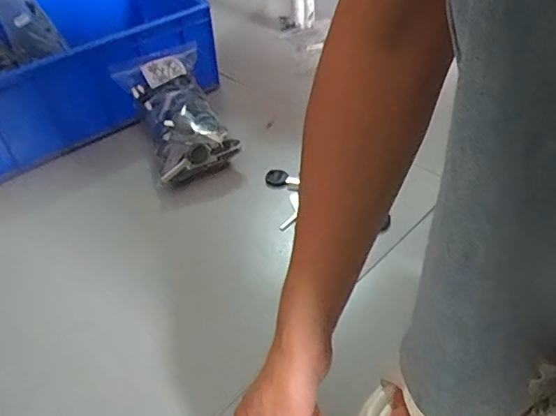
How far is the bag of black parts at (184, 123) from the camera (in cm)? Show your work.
Edge pixels: (150, 53), (206, 172)
Physical size ≈ 18.4 cm
Size in pixels = √((206 − 150)² + (172 − 53)²) = 132 px
Focal length ≈ 510 px
Distance from the camera = focal length × physical size ÷ size in pixels = 510 × 18.4 ÷ 132 = 71.1 cm
